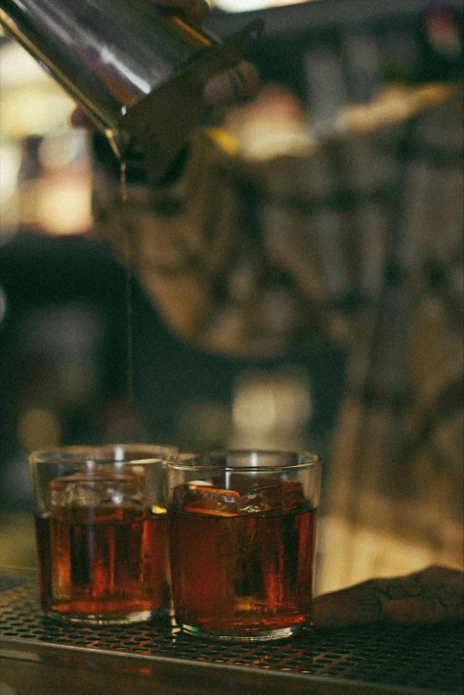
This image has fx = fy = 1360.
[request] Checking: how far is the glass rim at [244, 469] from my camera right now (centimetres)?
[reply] Around 70.3 cm.
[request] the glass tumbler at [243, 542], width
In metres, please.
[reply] The glass tumbler at [243, 542]: about 0.076 m.
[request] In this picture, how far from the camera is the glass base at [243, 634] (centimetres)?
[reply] It's roughly 70.3 cm from the lens.
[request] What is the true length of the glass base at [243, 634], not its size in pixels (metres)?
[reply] Roughly 0.067 m at its longest.
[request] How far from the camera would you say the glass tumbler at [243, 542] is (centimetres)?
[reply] 70.6 cm.
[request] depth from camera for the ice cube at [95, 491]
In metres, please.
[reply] Close to 0.747 m.
